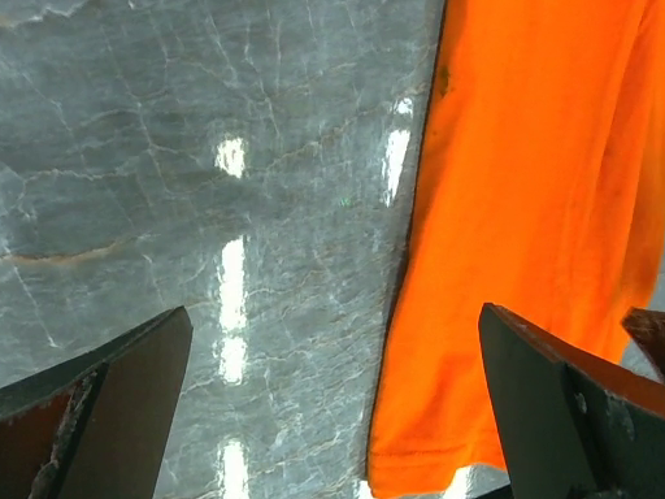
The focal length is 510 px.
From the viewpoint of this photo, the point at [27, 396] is 0.083 m away.
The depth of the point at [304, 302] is 0.223 m.
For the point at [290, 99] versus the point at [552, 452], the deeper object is the point at [290, 99].
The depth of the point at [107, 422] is 0.097 m.
